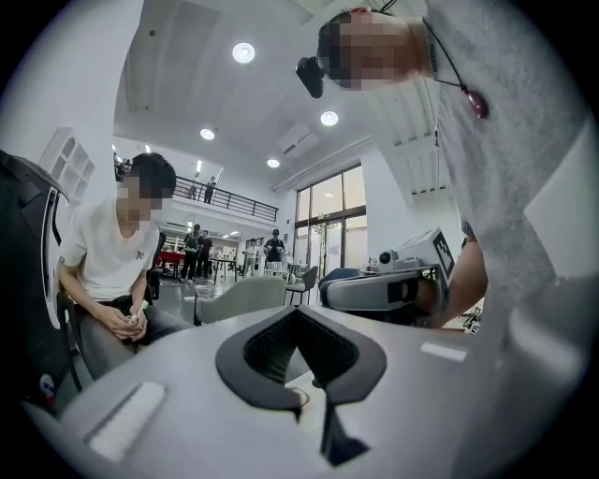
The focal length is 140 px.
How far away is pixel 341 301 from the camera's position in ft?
0.392

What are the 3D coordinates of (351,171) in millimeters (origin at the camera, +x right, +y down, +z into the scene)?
(2027, -2463, 4892)

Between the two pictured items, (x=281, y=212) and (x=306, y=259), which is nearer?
(x=306, y=259)

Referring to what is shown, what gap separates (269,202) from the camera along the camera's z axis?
6957mm

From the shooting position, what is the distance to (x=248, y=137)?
15.910 ft

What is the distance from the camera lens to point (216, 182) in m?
5.751

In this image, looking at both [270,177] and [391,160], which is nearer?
[391,160]

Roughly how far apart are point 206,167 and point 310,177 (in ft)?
15.769

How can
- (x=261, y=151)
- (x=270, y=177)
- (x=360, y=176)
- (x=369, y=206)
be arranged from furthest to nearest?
(x=270, y=177) → (x=261, y=151) → (x=360, y=176) → (x=369, y=206)

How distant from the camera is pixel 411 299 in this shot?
114 millimetres

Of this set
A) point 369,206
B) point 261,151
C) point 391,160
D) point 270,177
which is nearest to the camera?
point 391,160

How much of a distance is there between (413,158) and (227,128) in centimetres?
606.2

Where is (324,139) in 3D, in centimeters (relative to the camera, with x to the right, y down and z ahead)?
(99.7, -366.2, 468.6)

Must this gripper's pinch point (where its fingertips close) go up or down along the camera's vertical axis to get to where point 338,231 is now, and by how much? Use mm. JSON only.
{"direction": "up", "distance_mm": 236}

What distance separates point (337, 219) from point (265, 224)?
133.61 inches

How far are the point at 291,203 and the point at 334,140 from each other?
11.188 feet

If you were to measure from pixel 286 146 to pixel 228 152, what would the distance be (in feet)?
9.116

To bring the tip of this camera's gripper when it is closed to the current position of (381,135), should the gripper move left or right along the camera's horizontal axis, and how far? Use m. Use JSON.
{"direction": "right", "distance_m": 1.050}

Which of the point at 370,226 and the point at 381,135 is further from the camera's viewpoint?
the point at 370,226

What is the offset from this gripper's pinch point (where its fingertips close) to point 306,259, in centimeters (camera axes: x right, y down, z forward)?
(36.1, 94.7, 590.4)

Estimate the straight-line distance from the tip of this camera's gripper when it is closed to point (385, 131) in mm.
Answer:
2113

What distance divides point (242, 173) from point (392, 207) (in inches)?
252.71

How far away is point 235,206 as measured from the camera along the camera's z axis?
5933 millimetres

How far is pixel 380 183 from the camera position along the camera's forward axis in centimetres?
368.7

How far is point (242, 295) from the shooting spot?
1.786 feet

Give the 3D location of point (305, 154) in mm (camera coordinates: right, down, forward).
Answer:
(329, -3524, 5579)

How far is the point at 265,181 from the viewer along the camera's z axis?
22.625ft
